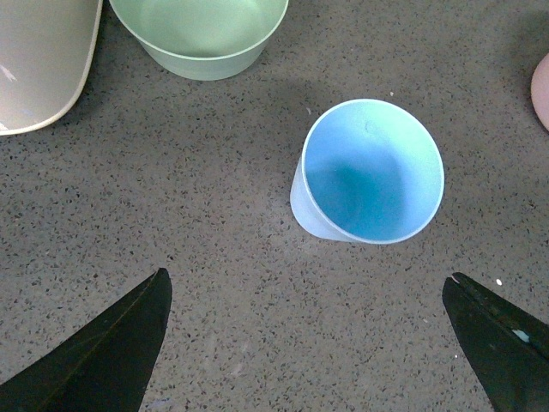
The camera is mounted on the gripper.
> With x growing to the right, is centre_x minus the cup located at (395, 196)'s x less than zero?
yes
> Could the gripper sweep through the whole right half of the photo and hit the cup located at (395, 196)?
yes
